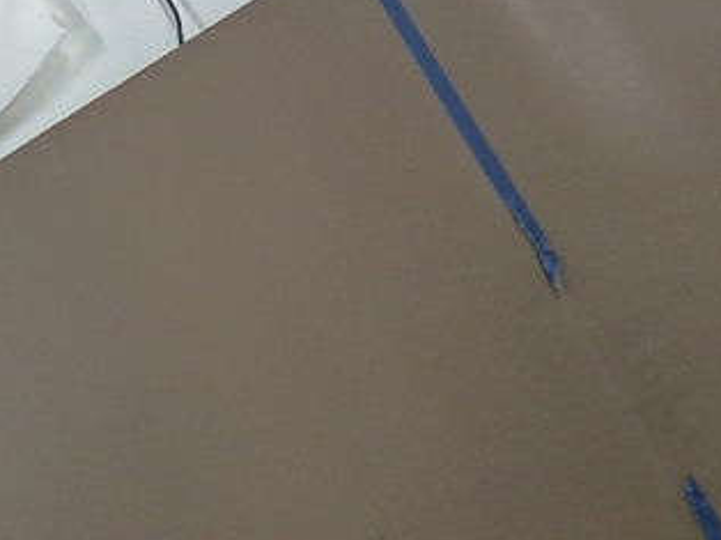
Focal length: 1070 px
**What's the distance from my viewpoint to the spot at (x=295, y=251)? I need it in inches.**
24 inches

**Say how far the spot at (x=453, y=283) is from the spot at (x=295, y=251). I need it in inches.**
4 inches

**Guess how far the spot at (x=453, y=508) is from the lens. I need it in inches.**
21 inches

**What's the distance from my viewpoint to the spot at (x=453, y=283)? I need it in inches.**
23 inches

